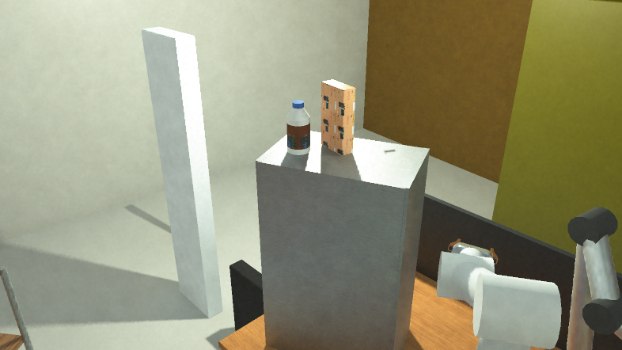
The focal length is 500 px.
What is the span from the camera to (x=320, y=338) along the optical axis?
1.454 meters

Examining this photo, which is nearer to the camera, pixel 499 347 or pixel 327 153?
pixel 499 347

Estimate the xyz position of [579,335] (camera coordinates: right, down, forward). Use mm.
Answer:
(655, 391, 1244)

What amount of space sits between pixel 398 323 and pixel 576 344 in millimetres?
432

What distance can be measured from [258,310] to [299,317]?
827mm

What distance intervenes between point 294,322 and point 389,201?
20.75 inches

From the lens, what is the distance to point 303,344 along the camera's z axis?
1493 mm

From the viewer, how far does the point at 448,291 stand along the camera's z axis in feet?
3.859

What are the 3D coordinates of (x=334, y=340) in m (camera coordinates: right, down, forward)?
(0.066, 0.472, 1.435)

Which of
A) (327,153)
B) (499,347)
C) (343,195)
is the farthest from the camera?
(327,153)

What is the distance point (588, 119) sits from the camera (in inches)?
102.72

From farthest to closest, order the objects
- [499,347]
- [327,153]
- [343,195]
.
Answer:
[327,153] → [343,195] → [499,347]

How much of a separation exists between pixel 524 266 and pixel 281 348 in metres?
0.788

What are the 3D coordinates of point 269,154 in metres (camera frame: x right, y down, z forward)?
(-0.110, -0.055, 1.317)

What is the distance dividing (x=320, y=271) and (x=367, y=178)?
0.315 metres

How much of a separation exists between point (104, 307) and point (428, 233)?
1.804 meters

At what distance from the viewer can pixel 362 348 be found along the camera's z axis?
140.6 centimetres

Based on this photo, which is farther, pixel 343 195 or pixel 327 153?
pixel 327 153

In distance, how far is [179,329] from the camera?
2.499 meters

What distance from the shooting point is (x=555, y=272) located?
1.490 m

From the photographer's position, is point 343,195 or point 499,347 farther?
point 343,195

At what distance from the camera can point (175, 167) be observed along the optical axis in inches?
90.33

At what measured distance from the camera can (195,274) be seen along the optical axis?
2.511m
